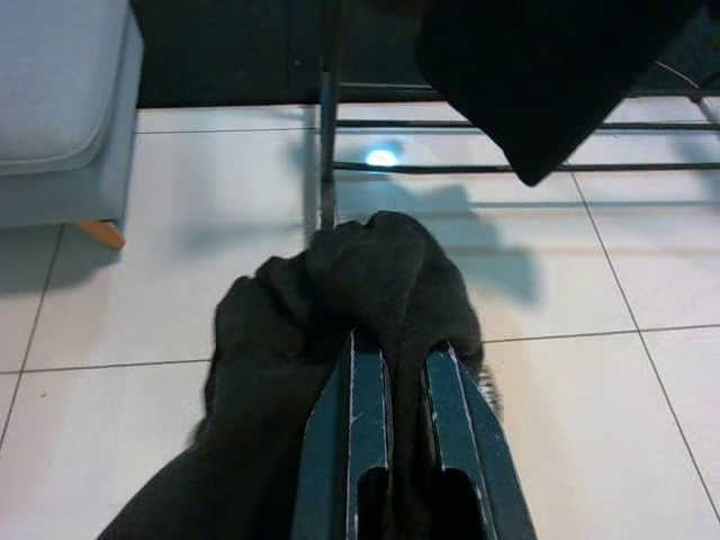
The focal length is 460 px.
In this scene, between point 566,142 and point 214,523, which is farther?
point 566,142

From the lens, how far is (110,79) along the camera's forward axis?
66.5cm

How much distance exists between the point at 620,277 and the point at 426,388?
0.99 metres

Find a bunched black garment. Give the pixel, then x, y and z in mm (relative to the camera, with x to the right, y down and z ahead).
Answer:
(336, 293), at (-6, 6, 111)

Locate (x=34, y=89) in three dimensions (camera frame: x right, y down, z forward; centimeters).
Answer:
(-43.1, -23.4, 59.5)

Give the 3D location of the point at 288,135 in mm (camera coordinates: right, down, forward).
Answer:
(-175, -311, 1068)

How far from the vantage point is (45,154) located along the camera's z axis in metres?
0.58

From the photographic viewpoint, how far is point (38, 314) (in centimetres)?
81.0

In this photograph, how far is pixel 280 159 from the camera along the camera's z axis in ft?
3.36

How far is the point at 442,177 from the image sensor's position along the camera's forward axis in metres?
1.02

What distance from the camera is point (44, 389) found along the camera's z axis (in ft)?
2.44

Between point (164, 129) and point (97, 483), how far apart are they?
2.449ft

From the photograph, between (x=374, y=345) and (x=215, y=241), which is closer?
(x=374, y=345)

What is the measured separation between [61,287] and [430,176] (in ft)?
2.54

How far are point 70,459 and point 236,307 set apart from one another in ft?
2.42

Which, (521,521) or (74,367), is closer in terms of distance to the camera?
(521,521)

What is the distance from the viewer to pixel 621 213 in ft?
3.30

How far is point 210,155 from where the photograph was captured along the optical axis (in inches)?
40.09
